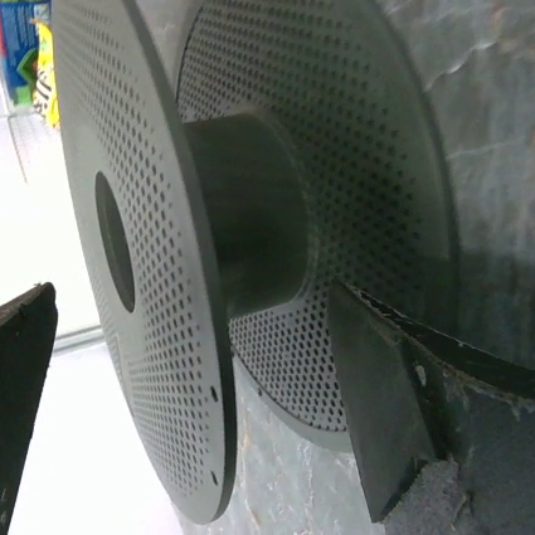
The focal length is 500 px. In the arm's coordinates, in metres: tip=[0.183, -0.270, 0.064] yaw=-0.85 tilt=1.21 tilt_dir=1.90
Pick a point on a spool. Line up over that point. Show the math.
Spool: at (151, 310)
Where the gripper would land: (190, 298)
Error right in the image ~ 0.003 m
Error up in the image ~ 0.002 m
Image right, in the arm's axes = (cos(yaw), sin(yaw)) = (cos(-0.85), sin(-0.85)) = (0.660, -0.751)
Image up, in the arm's axes = (-sin(yaw), cos(yaw)) = (0.751, 0.660)
Move = error right * image right + error up * image up = 0.003 * (0.660, -0.751) + 0.002 * (0.751, 0.660) = (0.003, -0.001) m
Target = tip + move = (0.183, -0.270) + (0.003, -0.001) = (0.186, -0.271) m
Length of the move = sqrt(0.003**2 + (-0.001)**2) = 0.003 m
Already lined up (within 0.02 m)? 0.003 < 0.02, so yes
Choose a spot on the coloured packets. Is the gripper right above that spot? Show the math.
Coloured packets: at (28, 27)
Where the gripper would land: (190, 298)
Error right in the image ~ -0.389 m
Error up in the image ~ 0.039 m
Image right, in the arm's axes = (cos(yaw), sin(yaw)) = (cos(-0.85), sin(-0.85)) = (0.660, -0.751)
Image up, in the arm's axes = (-sin(yaw), cos(yaw)) = (0.751, 0.660)
Move = error right * image right + error up * image up = -0.389 * (0.660, -0.751) + 0.039 * (0.751, 0.660) = (-0.227, 0.318) m
Target = tip + move = (0.183, -0.270) + (-0.227, 0.318) = (-0.044, 0.048) m
Length of the move = sqrt((-0.227)**2 + 0.318**2) = 0.391 m
Lined up (within 0.02 m)? 0.391 >= 0.02, so no
